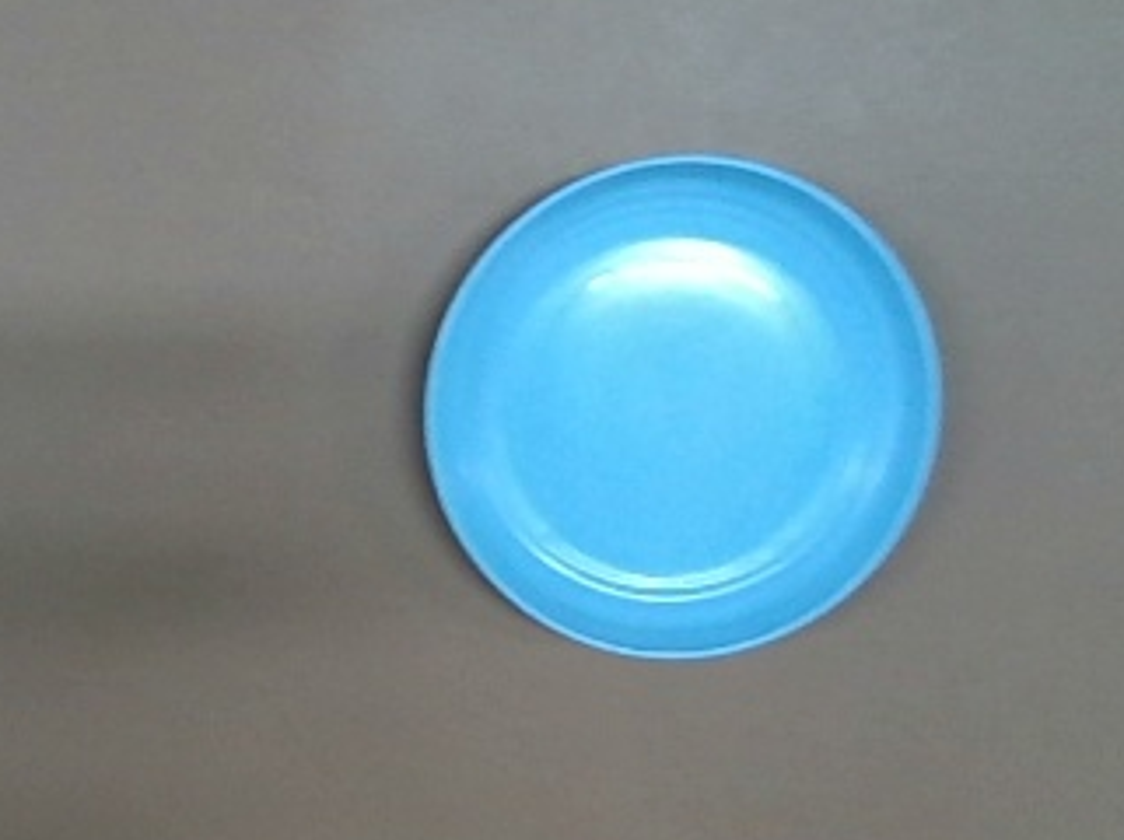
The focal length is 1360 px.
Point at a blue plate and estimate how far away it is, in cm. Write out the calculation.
Position in the image: (684, 397)
Endpoints: (502, 589), (866, 225)
Apparent size = sqrt((866 - 502)^2 + (589 - 225)^2) = 515 px
Physical size: about 19.7 cm
Depth = focal length * physical size / apparent size = 1360 * 19.7 / 515 = 52.0 cm
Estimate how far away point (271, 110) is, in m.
0.53
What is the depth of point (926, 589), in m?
0.56
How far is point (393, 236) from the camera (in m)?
0.53
